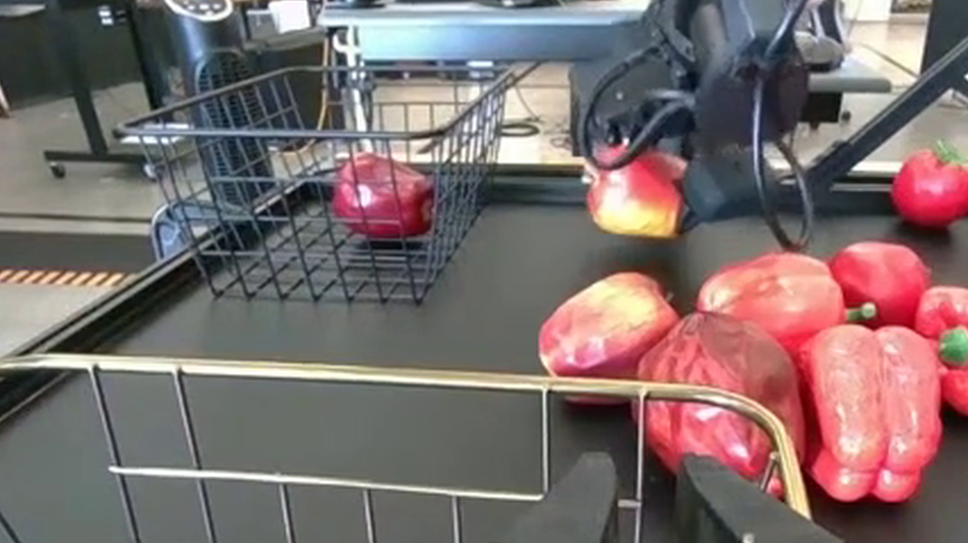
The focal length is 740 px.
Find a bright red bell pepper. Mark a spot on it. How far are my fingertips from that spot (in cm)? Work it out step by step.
Where the fingertips would meet: pixel (649, 482), depth ~ 11.0 cm
Bright red bell pepper: pixel (380, 189), depth ~ 53.8 cm
Forward = object depth - fingertip depth = 53.8 - 11.0 = 42.8 cm
Right of the fingertips ~ -15.7 cm
Down from the fingertips ~ -14.0 cm
Straight-line distance = sqrt(forward**2 + right**2 + down**2) = sqrt(42.8**2 + (-15.7)**2 + (-14.0)**2) = 47.7 cm
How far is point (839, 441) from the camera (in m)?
0.317
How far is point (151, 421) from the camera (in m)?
0.395
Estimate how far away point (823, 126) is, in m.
1.032
